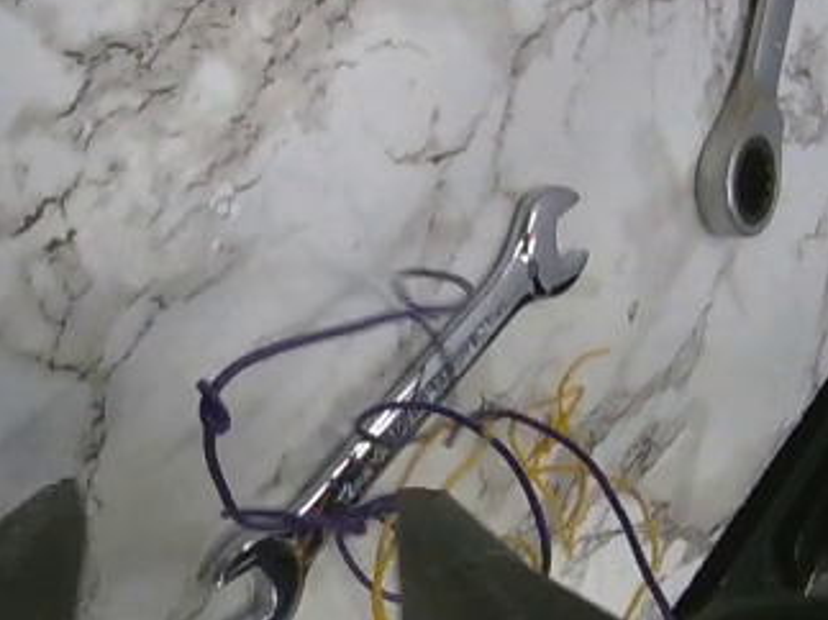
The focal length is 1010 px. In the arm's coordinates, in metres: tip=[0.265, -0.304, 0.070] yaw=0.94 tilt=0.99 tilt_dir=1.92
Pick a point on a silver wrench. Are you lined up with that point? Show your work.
Silver wrench: at (529, 272)
Going straight down, the gripper lands at: (72, 466)
Offset right in the image ≈ 0.129 m
Offset up in the image ≈ 0.036 m
Image right, in the arm's axes = (cos(yaw), sin(yaw)) = (cos(0.94), sin(0.94)) = (0.590, 0.808)
Image up, in the arm's axes = (-sin(yaw), cos(yaw)) = (-0.808, 0.590)
Move = offset right × image right + offset up × image up = 0.129 × (0.590, 0.808) + 0.036 × (-0.808, 0.590) = (0.047, 0.125) m
New position = tip + move = (0.265, -0.304) + (0.047, 0.125) = (0.312, -0.179) m
Distance to move = √(0.047² + 0.125²) = 0.134 m
Lined up (within 0.02 m)? 0.134 ≥ 0.02, so no
